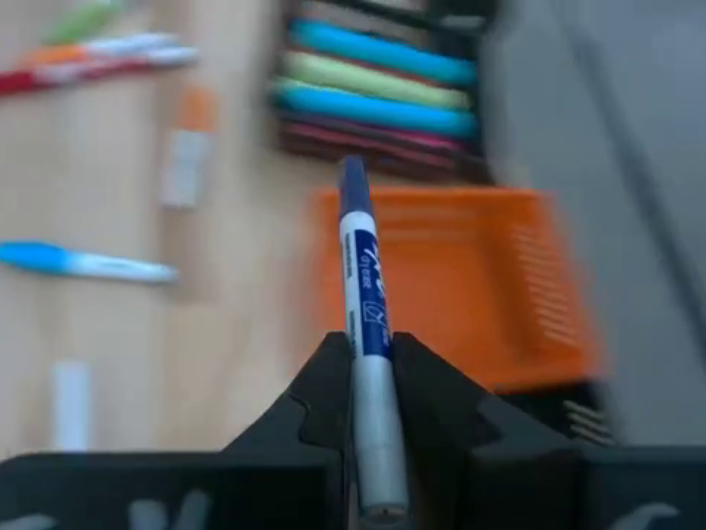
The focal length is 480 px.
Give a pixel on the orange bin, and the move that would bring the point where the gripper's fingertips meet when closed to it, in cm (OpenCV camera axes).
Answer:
(469, 295), offset (7.3, 0.1, 20.9)

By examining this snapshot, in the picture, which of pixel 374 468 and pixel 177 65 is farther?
pixel 177 65

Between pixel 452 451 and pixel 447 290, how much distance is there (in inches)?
10.06

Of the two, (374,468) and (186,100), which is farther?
(186,100)

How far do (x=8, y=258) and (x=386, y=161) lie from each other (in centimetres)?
22.5

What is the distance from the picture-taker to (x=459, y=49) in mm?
345

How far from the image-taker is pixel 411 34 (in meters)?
0.337

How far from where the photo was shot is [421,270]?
314 millimetres

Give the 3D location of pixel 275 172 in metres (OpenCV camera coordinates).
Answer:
(-0.051, -0.060, 0.308)

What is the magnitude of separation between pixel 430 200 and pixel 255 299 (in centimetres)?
11.7

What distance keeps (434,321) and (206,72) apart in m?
0.225

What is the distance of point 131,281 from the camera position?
0.255 metres

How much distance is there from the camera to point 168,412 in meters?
0.239

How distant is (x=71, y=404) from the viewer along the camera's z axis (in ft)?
0.717

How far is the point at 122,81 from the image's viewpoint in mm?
296

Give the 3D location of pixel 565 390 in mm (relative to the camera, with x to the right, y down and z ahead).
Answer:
(120, 71, 276)

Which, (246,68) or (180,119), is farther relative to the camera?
(246,68)

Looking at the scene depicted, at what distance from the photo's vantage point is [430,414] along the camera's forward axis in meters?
0.072
